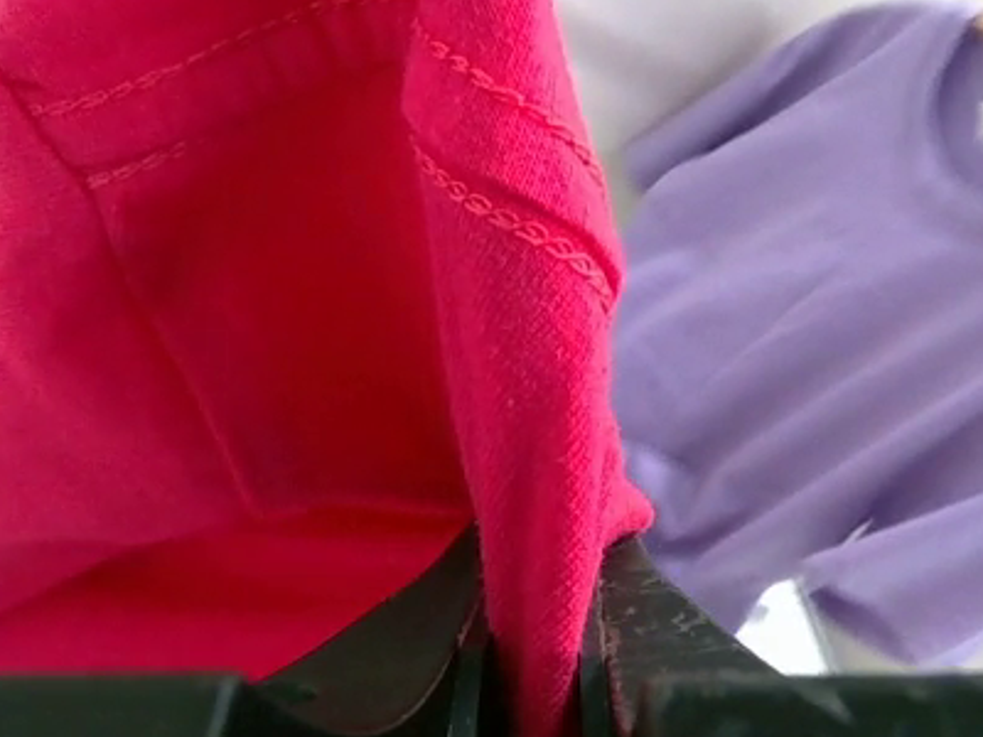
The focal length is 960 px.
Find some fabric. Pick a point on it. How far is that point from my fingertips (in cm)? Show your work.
Where the fingertips would meet: pixel (551, 509), depth ≈ 14.9 cm
Fabric: pixel (895, 352), depth ≈ 63.8 cm
Forward = object depth - fingertip depth = 63.8 - 14.9 = 48.9 cm
Right of the fingertips ≈ 20.9 cm
Down from the fingertips ≈ -5.1 cm
Total distance = √(forward² + right² + down²) = √(48.9² + 20.9² + (-5.1)²) = 53.4 cm
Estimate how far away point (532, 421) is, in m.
0.094
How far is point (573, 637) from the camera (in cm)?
9.2
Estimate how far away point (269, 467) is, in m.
0.173
